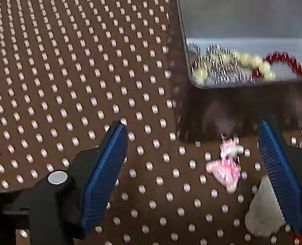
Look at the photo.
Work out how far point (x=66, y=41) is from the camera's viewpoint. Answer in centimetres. 22.0 centimetres
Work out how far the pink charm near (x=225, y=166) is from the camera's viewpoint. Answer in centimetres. 16.5 centimetres
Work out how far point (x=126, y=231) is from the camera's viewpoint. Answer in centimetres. 15.2 centimetres
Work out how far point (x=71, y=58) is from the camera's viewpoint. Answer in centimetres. 21.0 centimetres
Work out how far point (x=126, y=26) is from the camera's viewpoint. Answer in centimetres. 22.8 centimetres
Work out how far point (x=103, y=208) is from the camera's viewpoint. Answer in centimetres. 9.0 centimetres
